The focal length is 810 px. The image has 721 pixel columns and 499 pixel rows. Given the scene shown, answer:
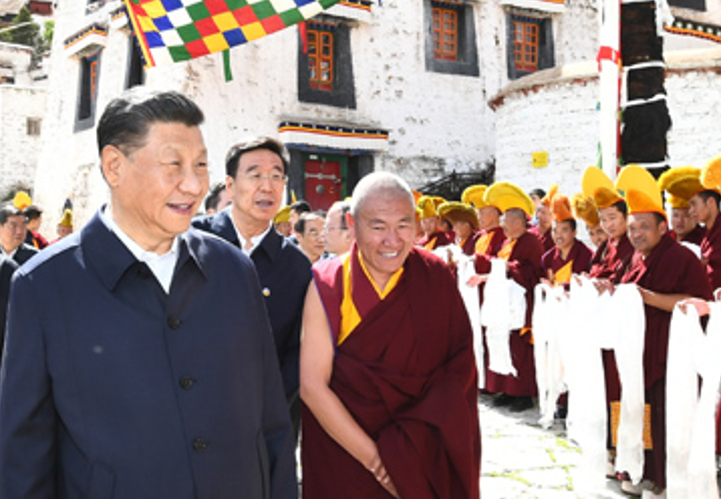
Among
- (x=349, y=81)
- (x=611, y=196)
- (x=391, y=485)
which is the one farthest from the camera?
(x=349, y=81)

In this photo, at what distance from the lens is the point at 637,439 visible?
5.18m

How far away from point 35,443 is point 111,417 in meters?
0.21

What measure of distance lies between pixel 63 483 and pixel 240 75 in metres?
15.0

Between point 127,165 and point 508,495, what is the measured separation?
13.3ft

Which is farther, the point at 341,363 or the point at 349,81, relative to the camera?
the point at 349,81

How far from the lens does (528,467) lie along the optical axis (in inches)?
235

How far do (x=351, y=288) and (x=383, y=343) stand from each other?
0.23 metres

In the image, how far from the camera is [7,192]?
86.9ft

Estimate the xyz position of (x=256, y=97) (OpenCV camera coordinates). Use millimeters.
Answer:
(-2103, -3079, 16447)

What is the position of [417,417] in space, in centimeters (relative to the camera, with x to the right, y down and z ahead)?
(19, 55, 268)

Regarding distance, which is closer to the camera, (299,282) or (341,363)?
(341,363)

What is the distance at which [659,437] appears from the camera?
5272 mm

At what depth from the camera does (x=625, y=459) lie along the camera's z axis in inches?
205

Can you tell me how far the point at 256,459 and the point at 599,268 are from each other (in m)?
4.52

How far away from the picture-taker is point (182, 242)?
2.12 metres

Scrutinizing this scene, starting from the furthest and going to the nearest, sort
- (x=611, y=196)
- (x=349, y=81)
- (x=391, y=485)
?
1. (x=349, y=81)
2. (x=611, y=196)
3. (x=391, y=485)

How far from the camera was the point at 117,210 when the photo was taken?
209 cm

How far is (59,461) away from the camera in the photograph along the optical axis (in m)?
2.03

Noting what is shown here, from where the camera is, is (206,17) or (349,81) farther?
(349,81)

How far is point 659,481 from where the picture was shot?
17.2 ft

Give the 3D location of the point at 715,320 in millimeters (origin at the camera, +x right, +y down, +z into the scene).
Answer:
(1862, 374, 4295)

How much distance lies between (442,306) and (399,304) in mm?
152
